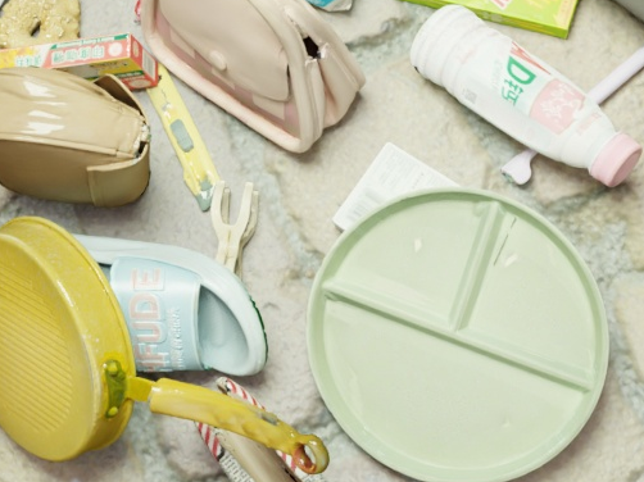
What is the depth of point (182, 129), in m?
1.054
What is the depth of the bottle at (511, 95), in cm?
95.3
